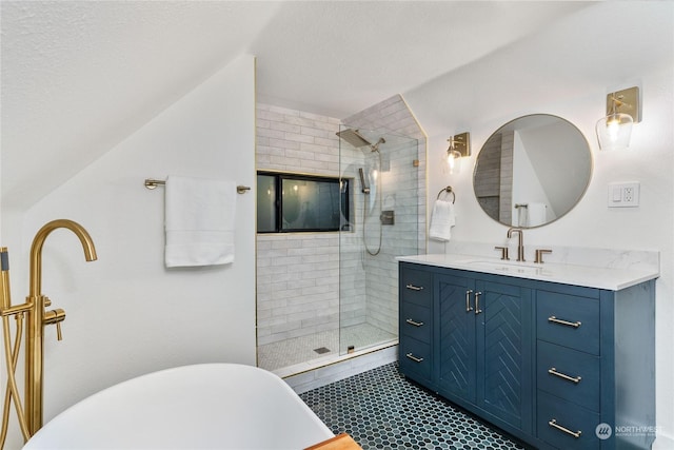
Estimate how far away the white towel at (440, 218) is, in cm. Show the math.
Endpoints: (446, 200), (439, 240)
Physical size ≈ 35.3 cm
Size in the image = sqrt((446 - 439)^2 + (240 - 200)^2) = 41 px
Focal length ≈ 320 px
Depth = focal length * physical size / size in the image = 320 * 35.3 / 41 = 275.5 cm
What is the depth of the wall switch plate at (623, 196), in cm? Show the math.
Endpoints: (608, 194), (639, 194)
Physical size ≈ 17.9 cm
Size in the image = 639 - 608 = 31 px
Depth = focal length * physical size / size in the image = 320 * 17.9 / 31 = 184.8 cm
